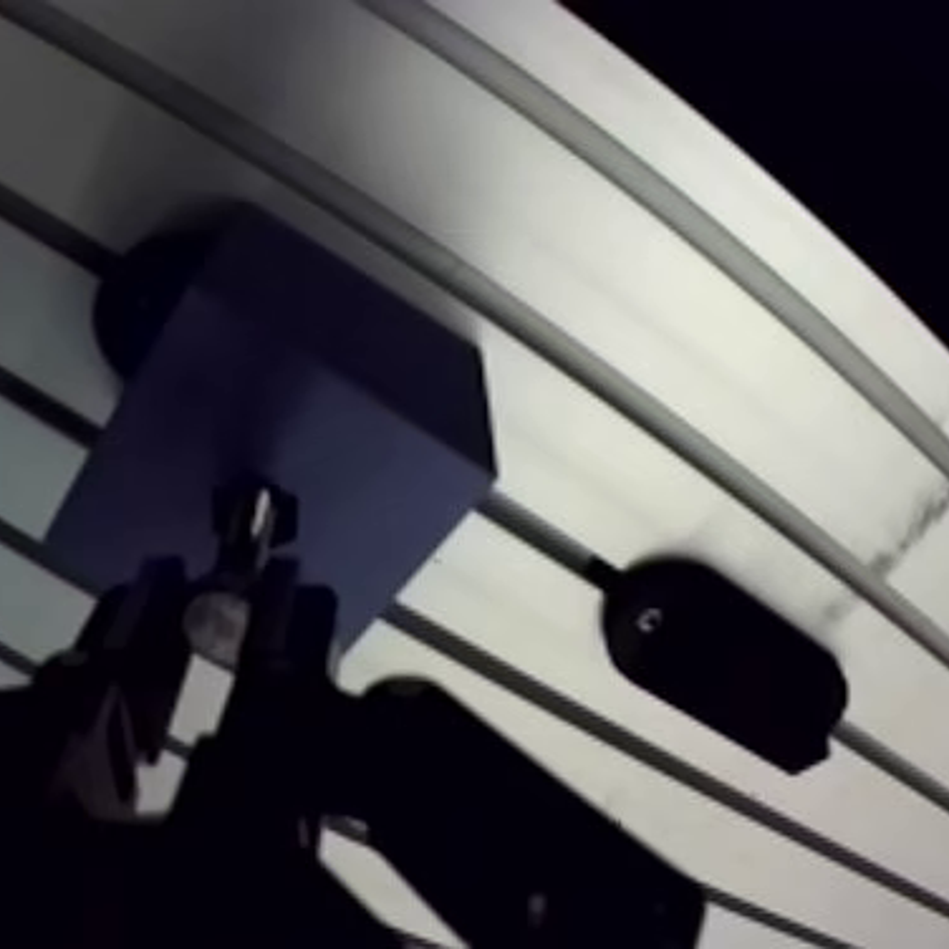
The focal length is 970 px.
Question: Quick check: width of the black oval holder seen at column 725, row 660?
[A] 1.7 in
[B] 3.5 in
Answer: A

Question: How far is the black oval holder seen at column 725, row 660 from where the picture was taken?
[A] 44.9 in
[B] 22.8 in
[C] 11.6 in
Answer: C

